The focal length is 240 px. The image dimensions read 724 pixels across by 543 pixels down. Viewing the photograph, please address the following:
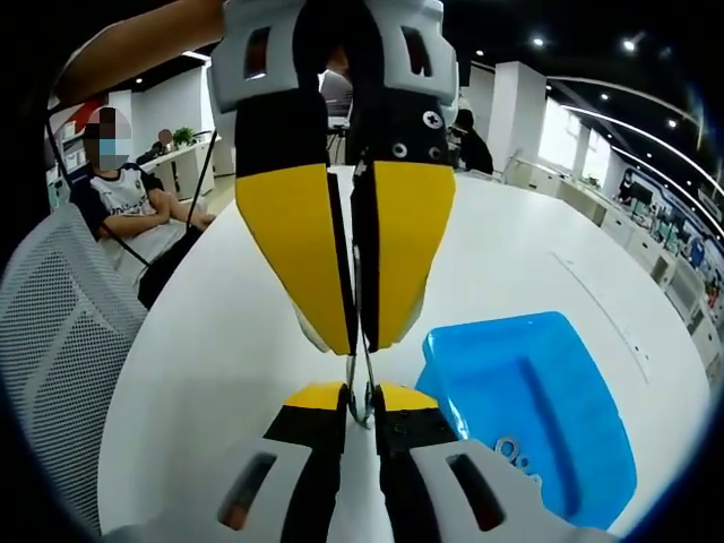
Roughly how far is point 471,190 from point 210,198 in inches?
122.22

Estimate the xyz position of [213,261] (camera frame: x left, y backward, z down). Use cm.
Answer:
(17.9, -24.3, -1.7)

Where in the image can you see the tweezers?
[369, 377]

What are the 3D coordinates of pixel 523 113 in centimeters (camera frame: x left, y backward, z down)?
(-270.6, -267.7, -277.6)

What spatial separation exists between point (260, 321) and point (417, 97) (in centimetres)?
18.7

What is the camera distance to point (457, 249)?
0.296 metres

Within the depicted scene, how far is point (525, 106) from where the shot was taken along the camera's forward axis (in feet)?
8.497

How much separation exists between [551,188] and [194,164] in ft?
15.271

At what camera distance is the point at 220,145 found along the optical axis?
2.948 metres

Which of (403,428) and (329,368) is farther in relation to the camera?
(329,368)

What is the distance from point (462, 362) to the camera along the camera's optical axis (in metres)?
0.139

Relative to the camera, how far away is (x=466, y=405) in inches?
5.24

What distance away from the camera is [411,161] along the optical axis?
0.164ft

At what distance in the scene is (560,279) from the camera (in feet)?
0.854

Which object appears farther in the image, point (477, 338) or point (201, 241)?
point (201, 241)

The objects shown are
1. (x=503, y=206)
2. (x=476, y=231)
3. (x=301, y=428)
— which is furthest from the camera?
(x=503, y=206)

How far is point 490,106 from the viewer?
10.416ft

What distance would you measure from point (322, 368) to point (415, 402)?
88 mm
